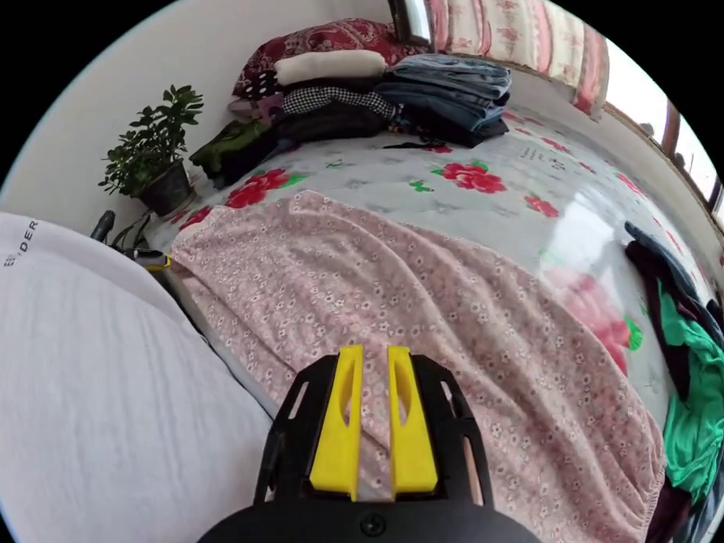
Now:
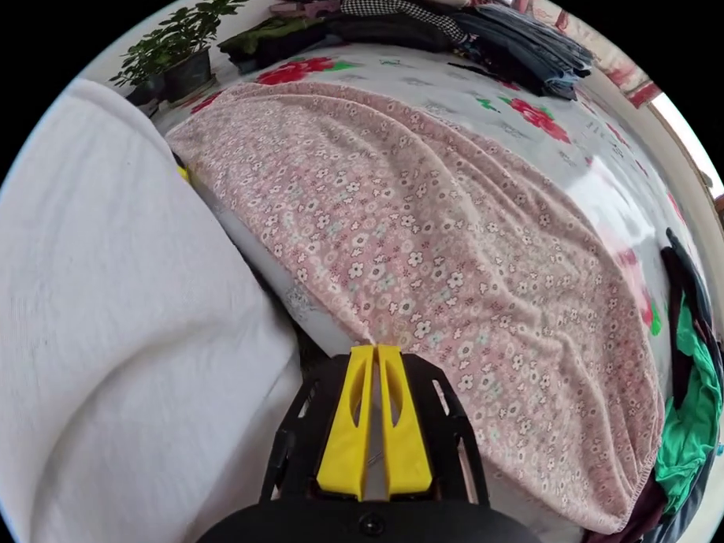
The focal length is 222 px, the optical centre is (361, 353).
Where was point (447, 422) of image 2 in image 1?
on the gripper
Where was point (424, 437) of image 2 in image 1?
on the gripper
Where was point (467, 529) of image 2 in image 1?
on the gripper
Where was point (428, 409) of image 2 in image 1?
on the gripper
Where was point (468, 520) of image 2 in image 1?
on the gripper
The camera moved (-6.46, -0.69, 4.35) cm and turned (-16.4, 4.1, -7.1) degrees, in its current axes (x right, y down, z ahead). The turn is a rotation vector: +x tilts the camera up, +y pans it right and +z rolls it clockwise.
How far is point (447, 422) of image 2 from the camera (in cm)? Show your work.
Same point in image 1: it moves with the camera, so can't triangulate
Depth by eye ≈ 7.5 cm
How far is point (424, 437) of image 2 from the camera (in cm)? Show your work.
Same point in image 1: it moves with the camera, so can't triangulate
Depth by eye ≈ 7.1 cm
